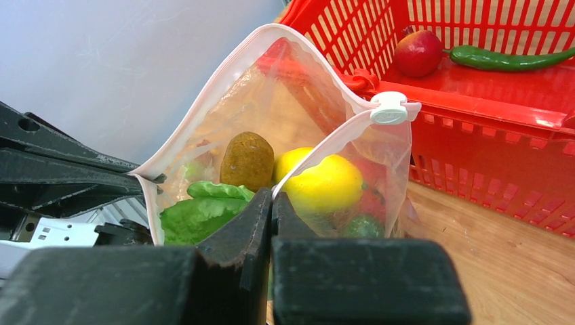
How far does the camera sit from the spot at pixel <472, 30>?
approximately 17.6 inches
From this vantage point, how far off is the spot at pixel <272, 13>?
approximately 34.4 inches
Does the spot at pixel <445, 104> or the zipper at <339, 137> sit farther from the camera?
the spot at pixel <445, 104>
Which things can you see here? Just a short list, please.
mesh bag, yellow lemon, brown oval fruit, green leaf, red basket, red fruit, green pepper, black gripper
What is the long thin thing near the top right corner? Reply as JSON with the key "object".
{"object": "green chili pepper"}
Based on this photo, what's the distance between the white slider at <388, 108> and the zipper at <339, 137>?
approximately 1.1 inches
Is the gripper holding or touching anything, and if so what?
the white rim of a mesh bag
